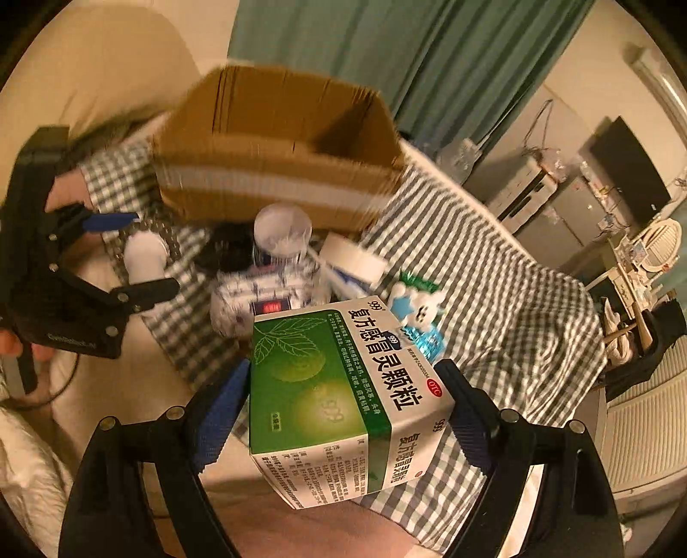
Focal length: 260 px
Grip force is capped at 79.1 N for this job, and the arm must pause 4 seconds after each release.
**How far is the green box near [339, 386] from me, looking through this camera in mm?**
Roughly 100 millimeters.

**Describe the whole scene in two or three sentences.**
A black gripper holds a green and white box with Chinese writing in front of a checked cloth. An open cardboard box and several small items sit on the cloth, and another black gripper is at the left. Behind them are a green curtain, a dark screen and some furniture.

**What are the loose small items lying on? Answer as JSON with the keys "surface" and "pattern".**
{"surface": "cloth", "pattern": "black and white checks"}

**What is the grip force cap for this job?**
79.1 N

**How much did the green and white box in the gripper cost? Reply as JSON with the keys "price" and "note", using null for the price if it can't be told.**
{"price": null, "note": "The photo does not show what the box cost, so I can't tell."}

